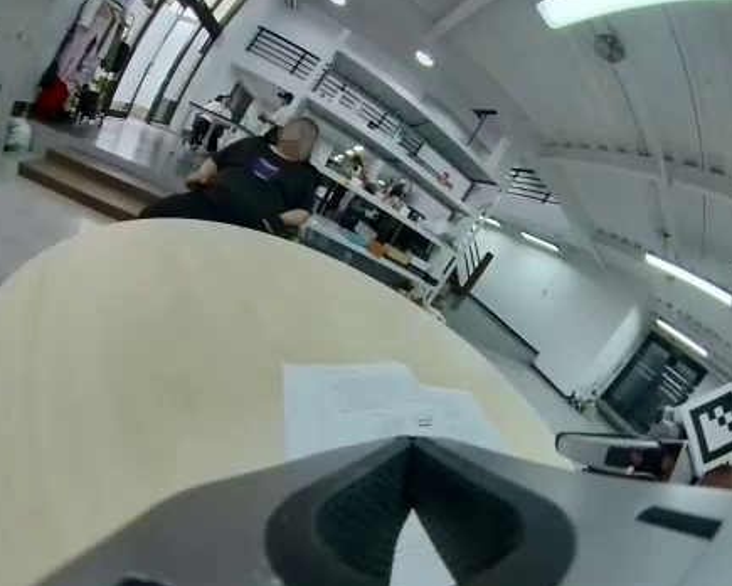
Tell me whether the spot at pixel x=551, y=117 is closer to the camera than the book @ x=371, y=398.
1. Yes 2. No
2. No
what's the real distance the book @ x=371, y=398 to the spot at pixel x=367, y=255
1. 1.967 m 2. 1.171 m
1. 1.967 m
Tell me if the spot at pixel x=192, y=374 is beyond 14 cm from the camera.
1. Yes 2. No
1. Yes
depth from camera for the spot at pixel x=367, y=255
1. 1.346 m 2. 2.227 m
2. 2.227 m
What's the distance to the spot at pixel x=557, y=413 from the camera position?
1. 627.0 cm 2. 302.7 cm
2. 302.7 cm
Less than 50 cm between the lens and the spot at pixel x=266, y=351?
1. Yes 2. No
1. Yes
